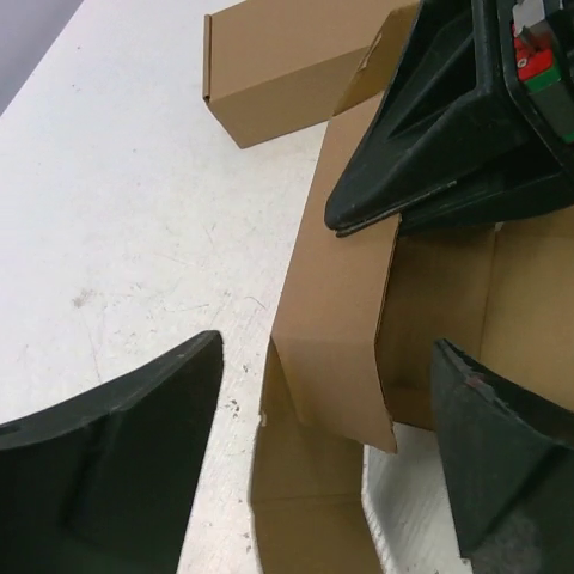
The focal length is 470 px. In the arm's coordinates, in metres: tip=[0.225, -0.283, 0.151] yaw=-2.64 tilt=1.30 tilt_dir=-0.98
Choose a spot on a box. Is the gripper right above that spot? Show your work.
Box: at (282, 59)
Spot straight below the gripper: (341, 360)
Error right in the image ≈ -0.067 m
Error up in the image ≈ 0.236 m
Image right, in the arm's axes = (cos(yaw), sin(yaw)) = (cos(-2.64), sin(-2.64)) = (-0.877, -0.481)
Image up, in the arm's axes = (-sin(yaw), cos(yaw)) = (0.481, -0.877)
Move = error right × image right + error up × image up = -0.067 × (-0.877, -0.481) + 0.236 × (0.481, -0.877) = (0.172, -0.175) m
New position = tip + move = (0.225, -0.283) + (0.172, -0.175) = (0.397, -0.458) m
Distance to move = √(0.172² + (-0.175)²) = 0.245 m
Lined up (within 0.02 m)? 0.245 ≥ 0.02, so no
